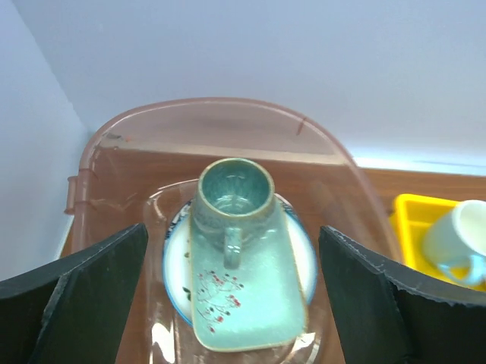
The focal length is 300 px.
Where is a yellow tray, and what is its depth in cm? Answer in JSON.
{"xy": [415, 214], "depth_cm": 48.4}
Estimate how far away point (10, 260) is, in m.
0.390
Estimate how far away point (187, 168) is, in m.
0.515
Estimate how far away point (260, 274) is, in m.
0.385
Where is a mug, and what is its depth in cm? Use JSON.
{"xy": [233, 205], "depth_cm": 41.6}
